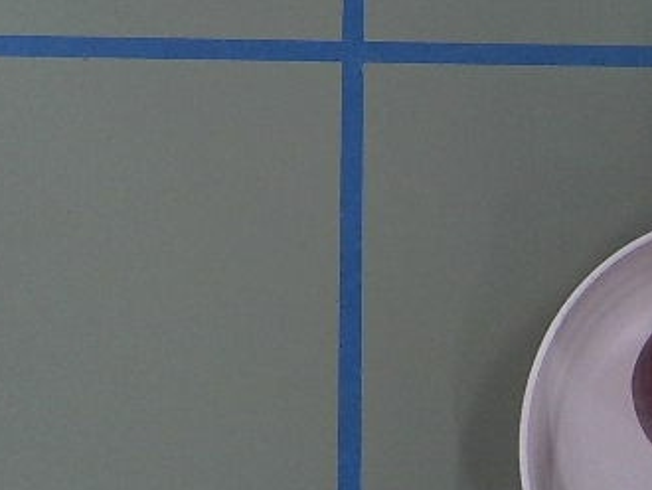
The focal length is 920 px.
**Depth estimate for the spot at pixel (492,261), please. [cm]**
Around 41.5 cm.

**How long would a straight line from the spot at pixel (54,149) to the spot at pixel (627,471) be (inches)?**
Estimated: 11.4 in.

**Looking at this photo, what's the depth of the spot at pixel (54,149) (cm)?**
I'd estimate 41.5 cm.

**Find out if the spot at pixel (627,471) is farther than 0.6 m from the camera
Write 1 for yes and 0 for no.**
0

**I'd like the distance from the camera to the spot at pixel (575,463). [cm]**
Estimated at 40.4 cm.

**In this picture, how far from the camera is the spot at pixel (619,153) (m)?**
0.419 m.

